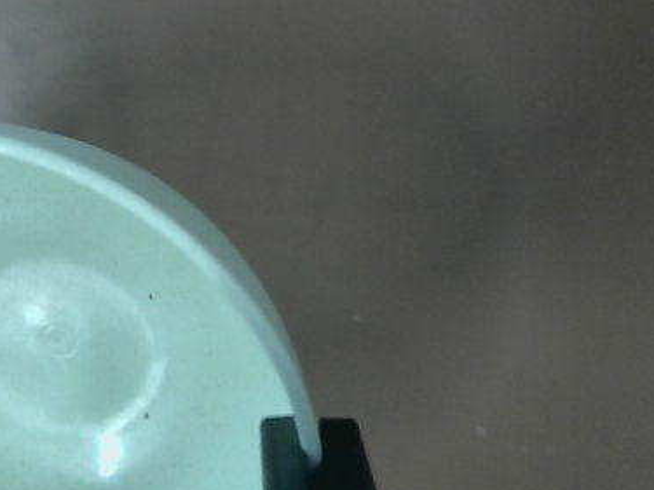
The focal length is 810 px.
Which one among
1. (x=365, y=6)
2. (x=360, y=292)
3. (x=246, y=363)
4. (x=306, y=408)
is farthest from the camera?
(x=360, y=292)

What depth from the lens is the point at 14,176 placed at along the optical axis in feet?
0.54

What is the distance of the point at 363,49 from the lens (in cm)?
21.2

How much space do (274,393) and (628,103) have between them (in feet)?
0.40

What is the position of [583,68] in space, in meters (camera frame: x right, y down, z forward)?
(0.066, -0.046, 0.215)

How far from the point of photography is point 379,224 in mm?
226

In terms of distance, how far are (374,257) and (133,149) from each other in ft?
0.24

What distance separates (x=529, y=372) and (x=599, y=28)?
97 millimetres

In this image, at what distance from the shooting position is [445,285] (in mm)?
232

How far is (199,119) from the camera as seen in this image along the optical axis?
21.6 cm

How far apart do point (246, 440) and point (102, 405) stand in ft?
0.14

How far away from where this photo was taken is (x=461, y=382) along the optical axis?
9.50 inches

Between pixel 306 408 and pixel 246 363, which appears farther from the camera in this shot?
pixel 246 363

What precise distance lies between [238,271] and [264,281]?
73 millimetres

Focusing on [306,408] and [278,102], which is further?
[278,102]

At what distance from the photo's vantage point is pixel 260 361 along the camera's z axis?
17.3 cm

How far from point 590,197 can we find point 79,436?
0.15 meters

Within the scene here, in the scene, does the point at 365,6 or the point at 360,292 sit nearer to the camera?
the point at 365,6

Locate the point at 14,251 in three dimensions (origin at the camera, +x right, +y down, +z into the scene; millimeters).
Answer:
(-73, 2, 184)

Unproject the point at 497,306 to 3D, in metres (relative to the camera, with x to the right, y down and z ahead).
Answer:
(0.047, 0.017, 0.234)

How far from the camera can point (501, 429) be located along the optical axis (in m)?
0.25

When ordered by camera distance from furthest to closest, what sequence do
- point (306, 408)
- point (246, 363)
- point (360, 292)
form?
point (360, 292)
point (246, 363)
point (306, 408)

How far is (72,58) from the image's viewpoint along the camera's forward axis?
0.21m
